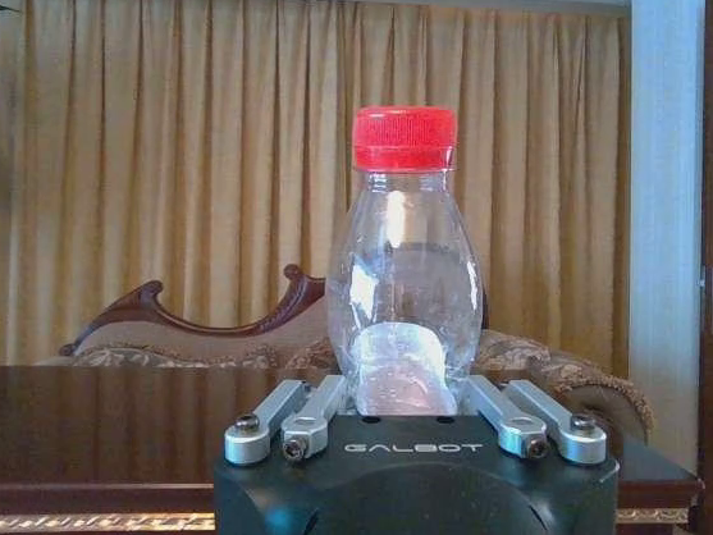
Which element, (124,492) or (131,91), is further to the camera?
(131,91)

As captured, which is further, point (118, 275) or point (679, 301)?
point (118, 275)

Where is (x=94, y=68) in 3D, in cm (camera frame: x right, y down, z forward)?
(-132.1, -100.5, 252.6)

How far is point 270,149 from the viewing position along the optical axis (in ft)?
8.43

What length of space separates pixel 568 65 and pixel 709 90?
3.474 feet

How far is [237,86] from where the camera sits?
2558mm

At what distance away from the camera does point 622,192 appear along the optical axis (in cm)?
265.1

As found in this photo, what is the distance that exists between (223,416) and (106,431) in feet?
0.42

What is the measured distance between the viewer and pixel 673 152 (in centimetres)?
195.9

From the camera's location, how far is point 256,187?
256.6 centimetres

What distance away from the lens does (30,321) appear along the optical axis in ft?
8.29

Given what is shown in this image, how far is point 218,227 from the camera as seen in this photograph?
256.1 centimetres

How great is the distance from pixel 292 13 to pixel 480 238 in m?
1.52

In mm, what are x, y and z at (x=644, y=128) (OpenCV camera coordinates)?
(1280, -618, 2159)

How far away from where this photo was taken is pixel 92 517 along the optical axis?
0.45 m

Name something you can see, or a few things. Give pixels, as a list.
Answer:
- clear plastic bottle (403, 293)

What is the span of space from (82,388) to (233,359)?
1.15 meters

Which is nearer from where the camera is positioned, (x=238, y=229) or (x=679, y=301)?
(x=679, y=301)
